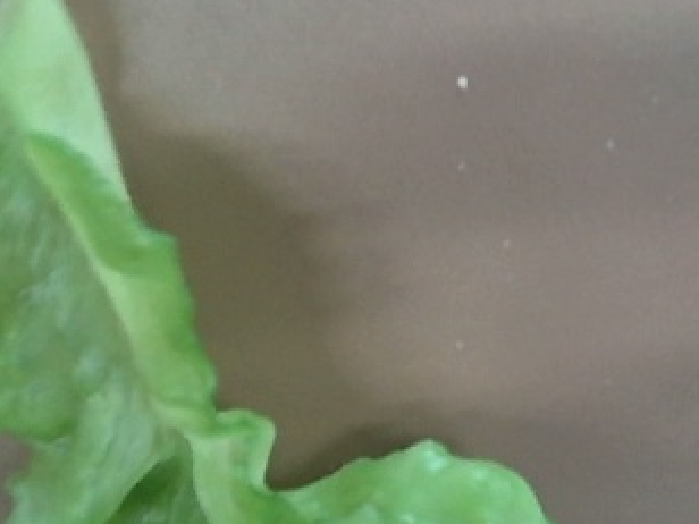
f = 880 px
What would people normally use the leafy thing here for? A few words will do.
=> Eating, such as in salads
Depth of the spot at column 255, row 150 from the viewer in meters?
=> 0.142m
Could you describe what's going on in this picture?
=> A ruffled green leaf that looks like lettuce fills the left side and stretches along the bottom edge. The rest of the view is a plain, brownish-grey surface with soft shadows and a few tiny pale specks.
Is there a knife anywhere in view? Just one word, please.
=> No
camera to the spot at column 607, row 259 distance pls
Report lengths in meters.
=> 0.141m
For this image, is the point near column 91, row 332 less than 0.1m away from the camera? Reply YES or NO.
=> NO
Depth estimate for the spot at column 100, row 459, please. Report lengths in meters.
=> 0.146m
